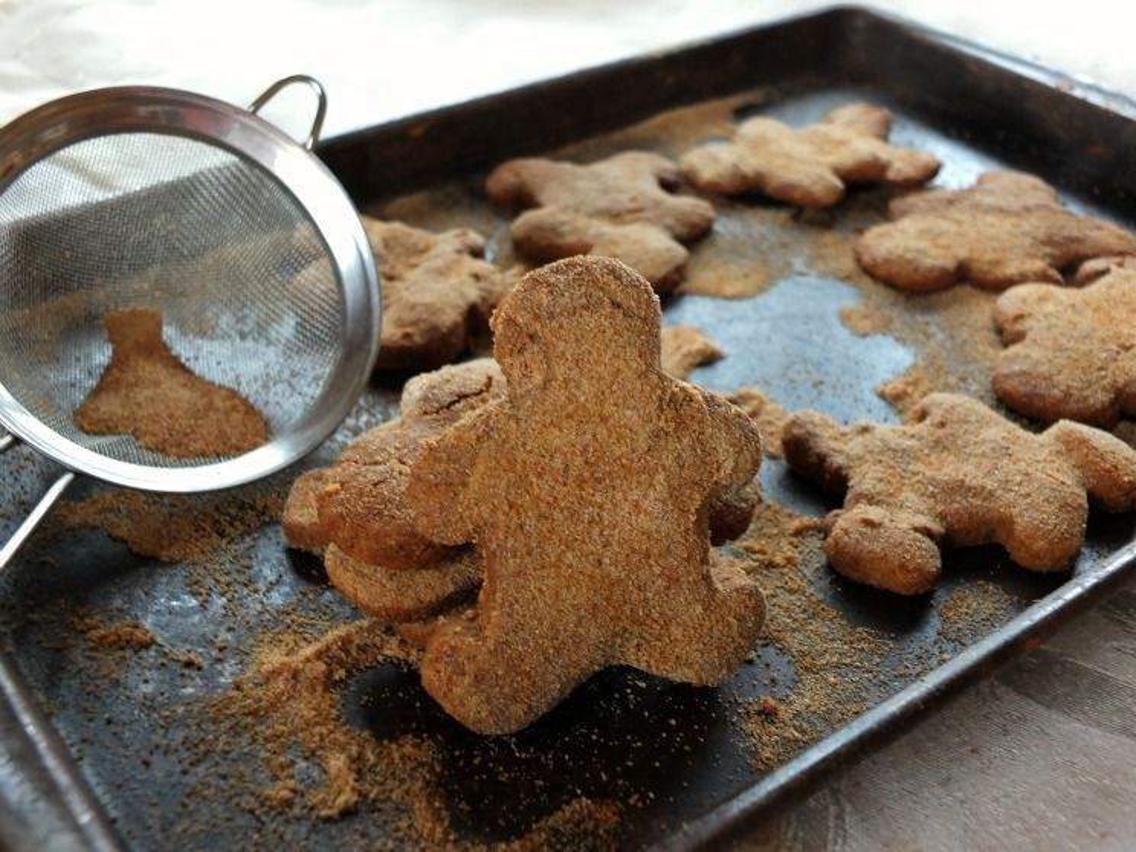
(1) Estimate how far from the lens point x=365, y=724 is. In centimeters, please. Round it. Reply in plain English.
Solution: The distance from the camera to point x=365, y=724 is 37 centimeters.
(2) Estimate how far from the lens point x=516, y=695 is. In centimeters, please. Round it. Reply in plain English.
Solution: The distance from the camera to point x=516, y=695 is 36 centimeters.
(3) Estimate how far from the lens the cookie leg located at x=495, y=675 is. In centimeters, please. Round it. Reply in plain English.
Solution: The distance from the camera to the cookie leg located at x=495, y=675 is 36 centimeters.
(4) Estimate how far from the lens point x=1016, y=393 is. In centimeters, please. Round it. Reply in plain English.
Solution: The distance from the camera to point x=1016, y=393 is 46 centimeters.
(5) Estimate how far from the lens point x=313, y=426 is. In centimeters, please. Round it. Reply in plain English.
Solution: The distance from the camera to point x=313, y=426 is 43 centimeters.
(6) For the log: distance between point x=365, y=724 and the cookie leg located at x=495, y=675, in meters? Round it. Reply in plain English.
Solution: The vector from point x=365, y=724 to the cookie leg located at x=495, y=675 has a length of 0.03 meters.
